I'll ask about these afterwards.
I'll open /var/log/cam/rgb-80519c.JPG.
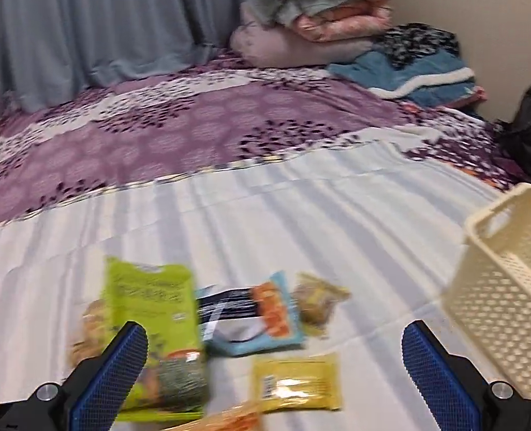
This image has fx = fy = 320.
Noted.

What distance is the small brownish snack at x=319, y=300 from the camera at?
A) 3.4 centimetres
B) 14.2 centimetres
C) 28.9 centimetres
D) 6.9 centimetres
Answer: C
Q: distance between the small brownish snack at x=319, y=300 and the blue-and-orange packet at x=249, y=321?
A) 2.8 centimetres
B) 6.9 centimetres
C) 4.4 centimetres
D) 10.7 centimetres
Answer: B
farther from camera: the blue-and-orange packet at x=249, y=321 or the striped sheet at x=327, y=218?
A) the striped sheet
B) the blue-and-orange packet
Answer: A
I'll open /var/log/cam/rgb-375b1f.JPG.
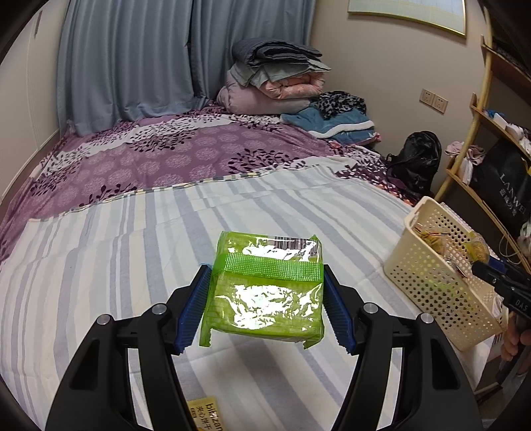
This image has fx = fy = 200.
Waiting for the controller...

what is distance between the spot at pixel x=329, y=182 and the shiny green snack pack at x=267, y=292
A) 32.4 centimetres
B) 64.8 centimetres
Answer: B
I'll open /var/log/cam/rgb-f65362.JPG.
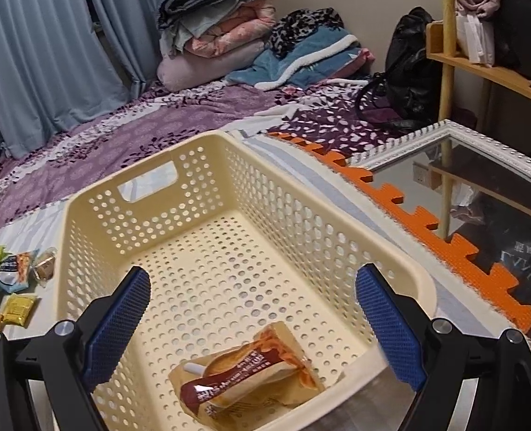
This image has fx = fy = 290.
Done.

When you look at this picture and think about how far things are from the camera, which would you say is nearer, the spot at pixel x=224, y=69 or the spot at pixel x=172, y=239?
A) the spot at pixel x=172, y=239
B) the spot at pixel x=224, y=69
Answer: A
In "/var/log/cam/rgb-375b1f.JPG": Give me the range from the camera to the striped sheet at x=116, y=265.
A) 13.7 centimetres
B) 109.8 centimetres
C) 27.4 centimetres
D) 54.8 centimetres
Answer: C
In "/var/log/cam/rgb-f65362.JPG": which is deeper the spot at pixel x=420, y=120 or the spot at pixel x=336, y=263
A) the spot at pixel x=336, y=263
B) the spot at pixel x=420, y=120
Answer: B
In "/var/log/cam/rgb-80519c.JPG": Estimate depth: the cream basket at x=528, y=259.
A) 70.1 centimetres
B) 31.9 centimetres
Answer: B
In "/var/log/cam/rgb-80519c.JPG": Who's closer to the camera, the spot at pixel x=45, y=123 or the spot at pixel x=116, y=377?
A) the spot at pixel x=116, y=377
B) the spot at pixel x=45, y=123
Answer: A
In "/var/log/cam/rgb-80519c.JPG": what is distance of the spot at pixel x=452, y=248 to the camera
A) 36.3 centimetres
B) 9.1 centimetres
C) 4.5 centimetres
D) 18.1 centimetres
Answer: A
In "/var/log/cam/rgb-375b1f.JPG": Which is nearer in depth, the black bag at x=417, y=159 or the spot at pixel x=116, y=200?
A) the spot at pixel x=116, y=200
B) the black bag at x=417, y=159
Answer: A
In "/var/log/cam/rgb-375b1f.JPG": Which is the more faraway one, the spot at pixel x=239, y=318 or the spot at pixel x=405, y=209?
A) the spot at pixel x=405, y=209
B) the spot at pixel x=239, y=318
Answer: A
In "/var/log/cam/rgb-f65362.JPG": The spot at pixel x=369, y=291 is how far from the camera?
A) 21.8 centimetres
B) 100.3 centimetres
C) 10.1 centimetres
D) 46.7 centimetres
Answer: C
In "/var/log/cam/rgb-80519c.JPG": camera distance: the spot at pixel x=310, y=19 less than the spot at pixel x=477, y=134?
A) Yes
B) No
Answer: B
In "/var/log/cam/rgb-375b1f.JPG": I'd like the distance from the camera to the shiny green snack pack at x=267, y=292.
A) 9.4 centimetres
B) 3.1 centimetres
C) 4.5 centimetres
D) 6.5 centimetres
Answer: A
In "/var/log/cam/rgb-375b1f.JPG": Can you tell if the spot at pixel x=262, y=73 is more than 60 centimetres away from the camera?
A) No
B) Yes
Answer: B
